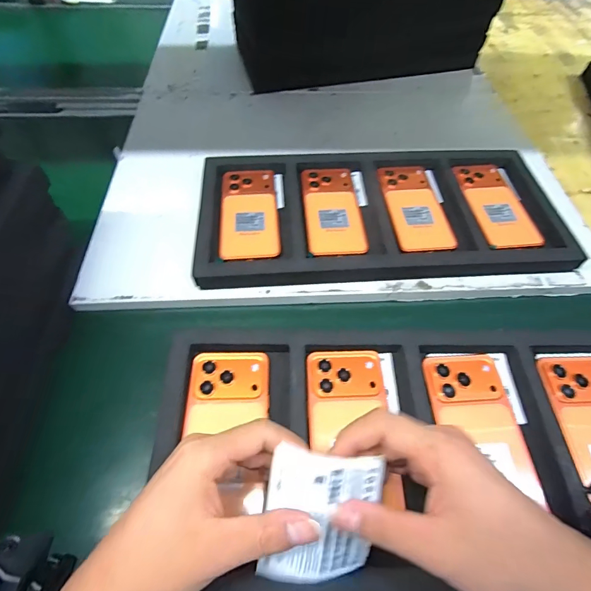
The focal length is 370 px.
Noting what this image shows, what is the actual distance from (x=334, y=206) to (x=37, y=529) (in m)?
0.476

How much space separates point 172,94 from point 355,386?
25.14 inches

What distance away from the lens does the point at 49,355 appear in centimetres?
39.6

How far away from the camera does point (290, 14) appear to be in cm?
58.4

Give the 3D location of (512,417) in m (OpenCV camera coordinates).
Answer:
(0.208, 0.115, 0.357)

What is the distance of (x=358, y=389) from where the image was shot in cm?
36.7

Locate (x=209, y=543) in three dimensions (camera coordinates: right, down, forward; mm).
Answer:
(-47, 134, 209)

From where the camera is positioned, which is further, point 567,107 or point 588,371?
point 567,107

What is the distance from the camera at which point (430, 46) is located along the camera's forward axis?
2.385ft

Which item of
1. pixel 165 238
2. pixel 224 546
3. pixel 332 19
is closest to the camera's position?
pixel 224 546

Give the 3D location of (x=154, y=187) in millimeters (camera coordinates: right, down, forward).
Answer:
(-209, -162, 547)

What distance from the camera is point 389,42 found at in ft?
2.289

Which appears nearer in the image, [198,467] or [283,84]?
[198,467]

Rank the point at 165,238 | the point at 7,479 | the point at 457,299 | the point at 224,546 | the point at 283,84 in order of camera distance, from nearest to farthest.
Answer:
1. the point at 224,546
2. the point at 7,479
3. the point at 457,299
4. the point at 165,238
5. the point at 283,84

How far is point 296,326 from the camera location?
424 millimetres

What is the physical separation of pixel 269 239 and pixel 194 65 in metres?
0.524

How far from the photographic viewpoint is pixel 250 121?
647mm

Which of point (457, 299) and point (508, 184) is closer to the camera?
point (457, 299)

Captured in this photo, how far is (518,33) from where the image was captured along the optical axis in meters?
0.887

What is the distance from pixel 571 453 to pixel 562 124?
2.031 ft

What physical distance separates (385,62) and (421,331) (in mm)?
613

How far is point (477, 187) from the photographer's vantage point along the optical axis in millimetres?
538

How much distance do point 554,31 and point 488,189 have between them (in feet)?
2.351
